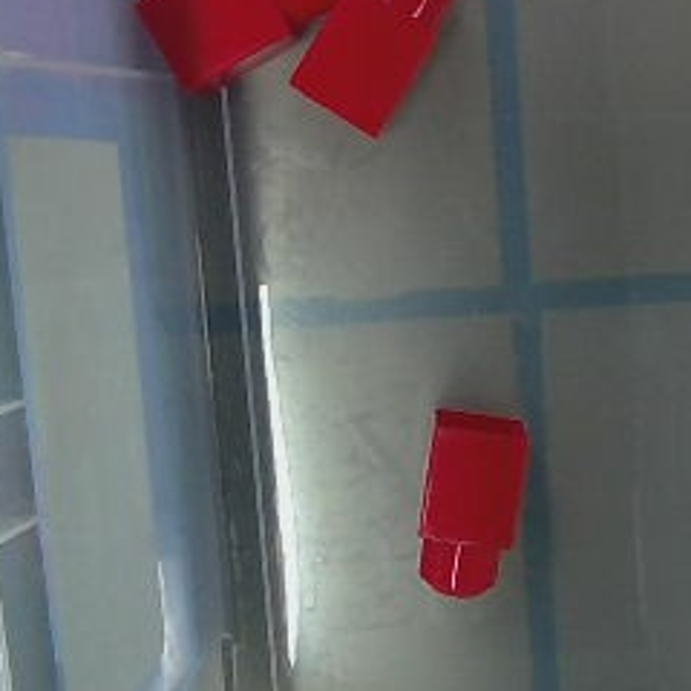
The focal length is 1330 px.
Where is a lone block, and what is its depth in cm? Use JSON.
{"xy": [470, 505], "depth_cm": 41.7}
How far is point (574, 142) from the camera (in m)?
0.440
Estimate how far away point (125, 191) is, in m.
0.376
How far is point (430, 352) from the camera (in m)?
0.450
